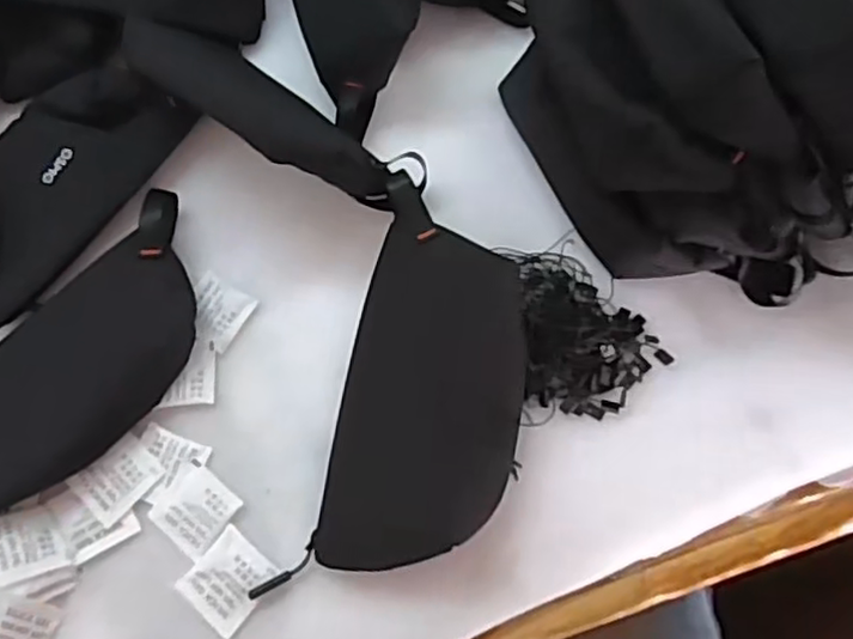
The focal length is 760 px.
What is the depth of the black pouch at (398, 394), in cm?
42.6
